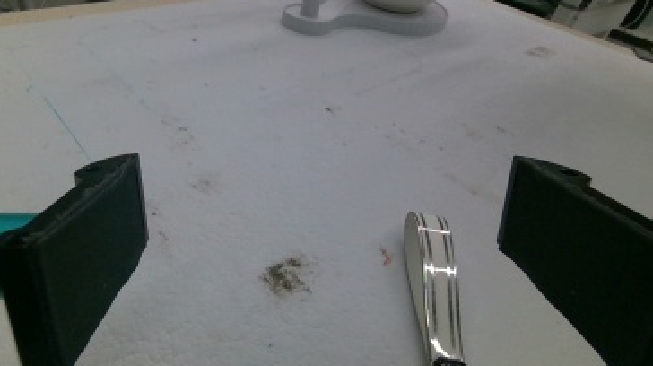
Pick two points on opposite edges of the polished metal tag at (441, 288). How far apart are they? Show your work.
Real size ≈ 2.1 cm
Edges: (412, 292), (458, 286)
Size in the image = √((458 − 412)² + (292 − 286)²) = 46 px
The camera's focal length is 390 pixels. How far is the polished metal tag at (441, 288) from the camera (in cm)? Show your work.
Distance from the camera = focal length × real size / size in the image = 390 × 2.1 / 46 = 17.8 cm
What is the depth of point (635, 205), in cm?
26.9
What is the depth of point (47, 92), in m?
0.276
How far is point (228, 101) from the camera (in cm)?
29.9
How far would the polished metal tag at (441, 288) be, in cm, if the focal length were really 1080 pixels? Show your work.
Distance from the camera = focal length × real size / size in the image = 1080 × 2.1 / 46 = 49.3 cm
